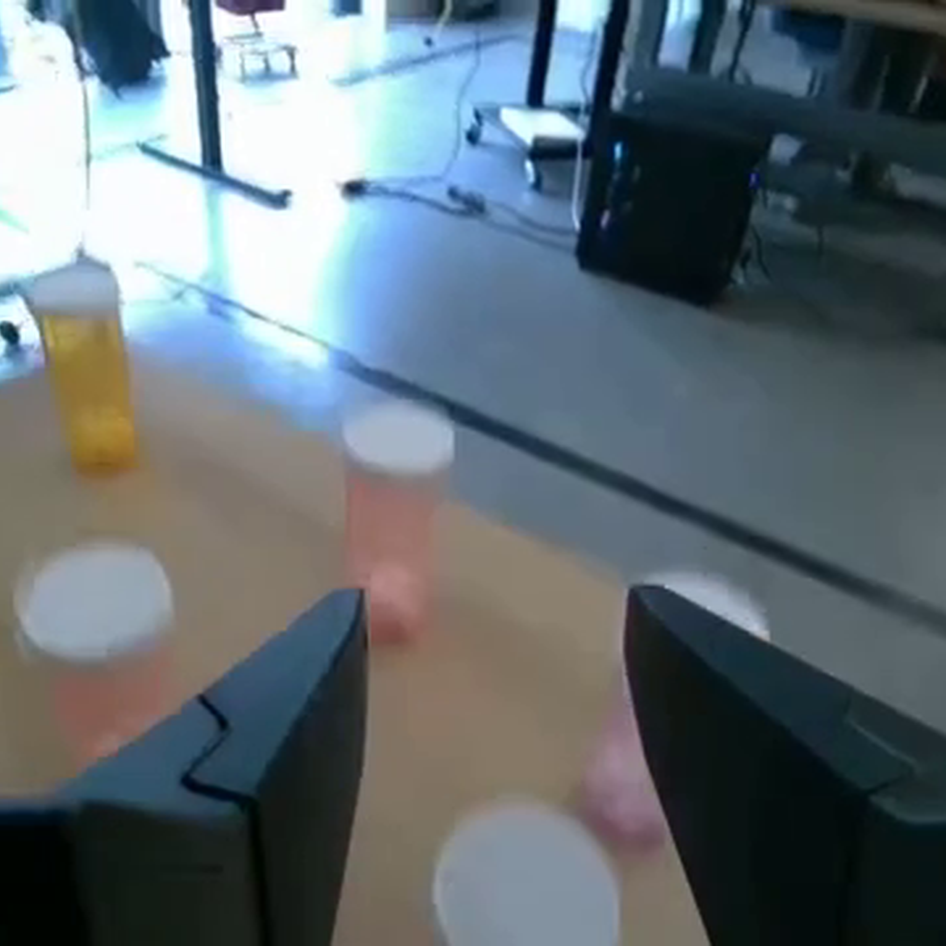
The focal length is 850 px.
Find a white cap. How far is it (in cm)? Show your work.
Pixel: (93, 600)
Endpoints: (20, 621), (165, 584)
Apparent span = sqrt((165 - 20)^2 + (621 - 584)^2) = 150 px
True span ≈ 2.5 cm
Depth = focal length * true span / apparent span = 850 * 2.5 / 150 = 14.2 cm
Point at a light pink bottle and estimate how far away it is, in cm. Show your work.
Pixel: (398, 434)
Endpoints: (345, 522), (434, 522)
Apparent span = 434 - 345 = 89 px
True span ≈ 2.2 cm
Depth = focal length * true span / apparent span = 850 * 2.2 / 89 = 21.0 cm
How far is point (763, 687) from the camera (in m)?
0.076
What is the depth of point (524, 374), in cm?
218.0
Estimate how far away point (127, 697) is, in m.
0.161
